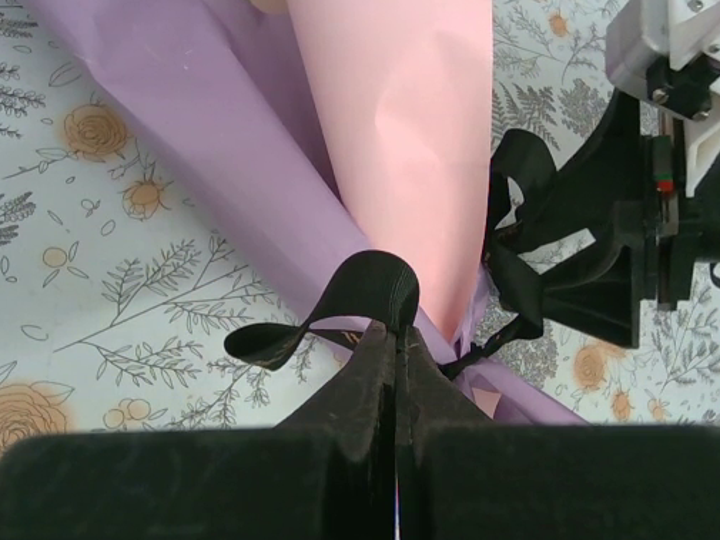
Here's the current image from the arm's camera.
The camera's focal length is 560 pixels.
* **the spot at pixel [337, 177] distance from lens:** 0.26 m
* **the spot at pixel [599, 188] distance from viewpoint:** 0.26 m
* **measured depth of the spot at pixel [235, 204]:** 0.24 m
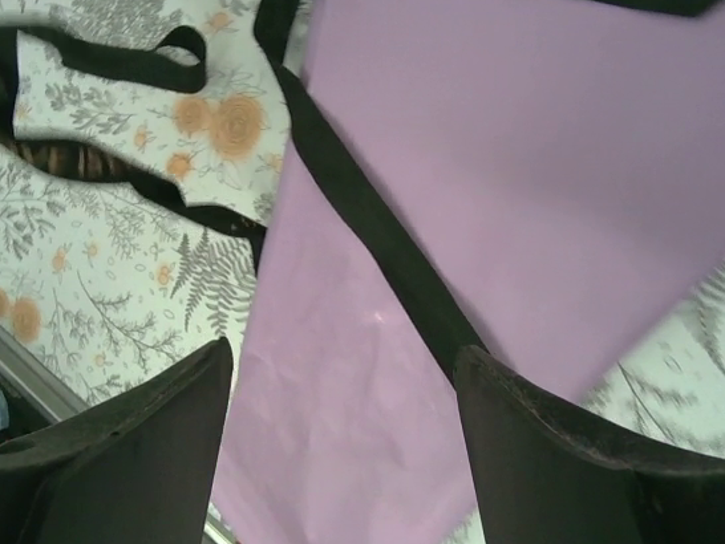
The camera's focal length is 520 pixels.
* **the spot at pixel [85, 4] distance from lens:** 0.42 m
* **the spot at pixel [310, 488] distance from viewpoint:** 0.28 m
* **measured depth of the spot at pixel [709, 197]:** 0.24 m
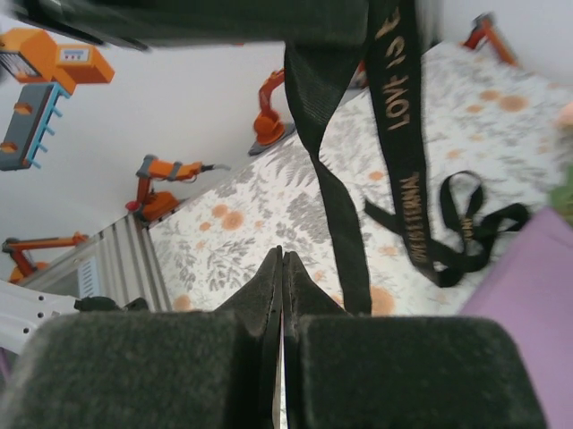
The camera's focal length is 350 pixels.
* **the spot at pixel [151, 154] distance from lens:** 0.66 m
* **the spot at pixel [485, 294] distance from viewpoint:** 0.38 m
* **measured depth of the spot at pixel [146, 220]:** 0.74 m
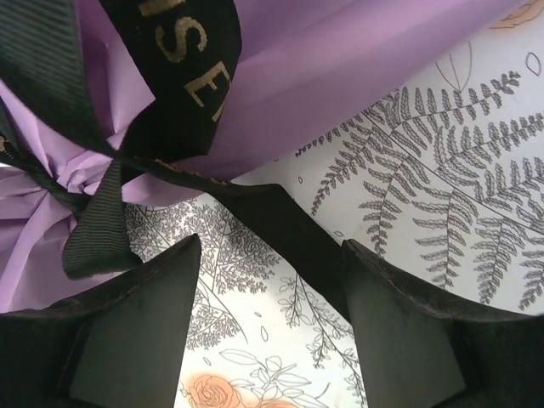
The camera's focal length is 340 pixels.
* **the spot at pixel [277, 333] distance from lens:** 0.17 m
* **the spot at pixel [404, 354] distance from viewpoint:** 0.08 m
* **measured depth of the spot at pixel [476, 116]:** 0.14 m
